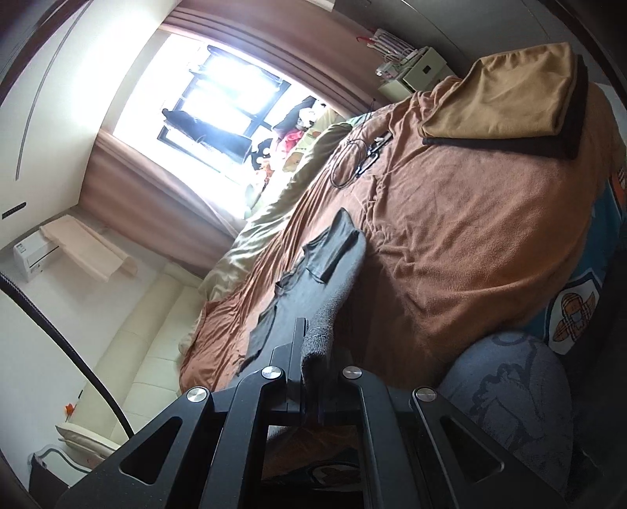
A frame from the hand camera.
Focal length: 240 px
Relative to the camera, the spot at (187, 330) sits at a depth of 156.6 centimetres.
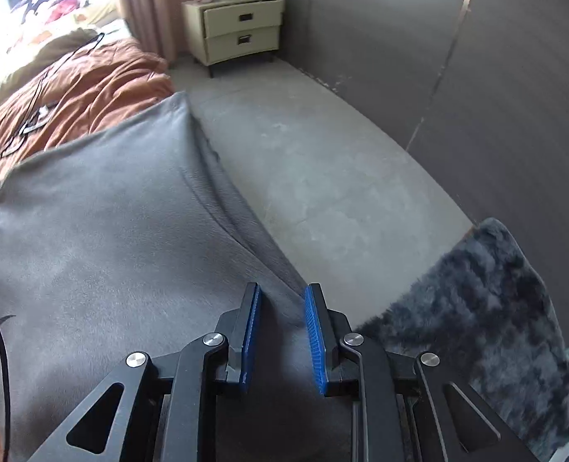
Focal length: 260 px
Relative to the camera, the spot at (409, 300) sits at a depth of 64.3 centimetres.
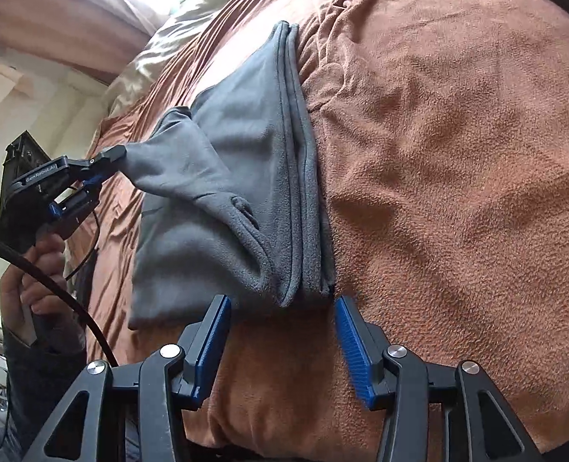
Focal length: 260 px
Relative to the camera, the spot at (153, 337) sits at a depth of 29.0 centimetres.
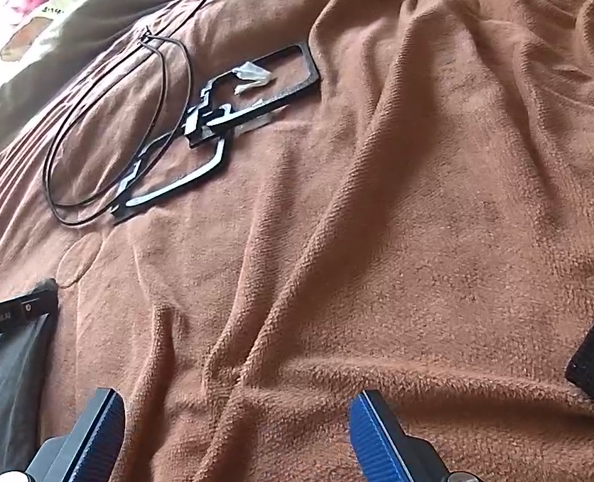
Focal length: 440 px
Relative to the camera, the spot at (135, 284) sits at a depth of 25.9 centimetres.
